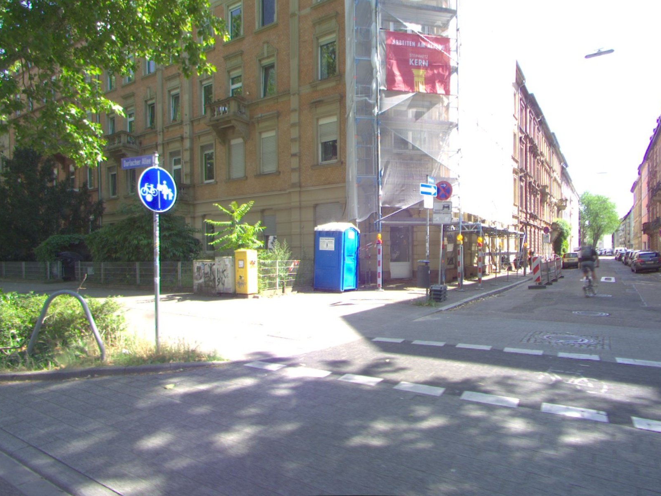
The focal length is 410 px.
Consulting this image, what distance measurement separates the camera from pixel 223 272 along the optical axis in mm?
12119

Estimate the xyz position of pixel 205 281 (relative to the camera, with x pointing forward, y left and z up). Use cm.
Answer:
(1290, 388, -101)

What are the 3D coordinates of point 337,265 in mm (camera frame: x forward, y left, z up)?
(13417, -255, -573)

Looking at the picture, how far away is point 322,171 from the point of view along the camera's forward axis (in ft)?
59.5

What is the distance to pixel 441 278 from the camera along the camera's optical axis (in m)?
17.2

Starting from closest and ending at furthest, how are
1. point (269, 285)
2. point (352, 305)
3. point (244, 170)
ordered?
point (352, 305) → point (269, 285) → point (244, 170)

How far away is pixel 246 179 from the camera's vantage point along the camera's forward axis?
68.9 feet

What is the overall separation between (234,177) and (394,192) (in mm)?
9197

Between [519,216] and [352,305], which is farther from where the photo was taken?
[519,216]

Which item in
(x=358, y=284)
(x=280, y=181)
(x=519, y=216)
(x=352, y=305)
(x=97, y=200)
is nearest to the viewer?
(x=352, y=305)

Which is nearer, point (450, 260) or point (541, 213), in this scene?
point (450, 260)

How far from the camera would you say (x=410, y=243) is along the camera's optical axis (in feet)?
57.6

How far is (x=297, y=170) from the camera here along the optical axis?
61.5 ft

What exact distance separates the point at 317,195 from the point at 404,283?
5385mm

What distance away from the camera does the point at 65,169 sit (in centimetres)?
3201

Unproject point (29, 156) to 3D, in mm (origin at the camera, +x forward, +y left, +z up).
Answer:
(24462, 17236, 5057)

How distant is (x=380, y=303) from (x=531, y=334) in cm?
469

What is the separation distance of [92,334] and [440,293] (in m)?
8.71

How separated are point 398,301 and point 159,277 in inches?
482

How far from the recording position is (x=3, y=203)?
22.8 meters

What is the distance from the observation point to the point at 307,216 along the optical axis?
61.0 feet

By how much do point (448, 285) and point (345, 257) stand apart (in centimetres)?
571

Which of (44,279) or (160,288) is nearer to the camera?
(160,288)
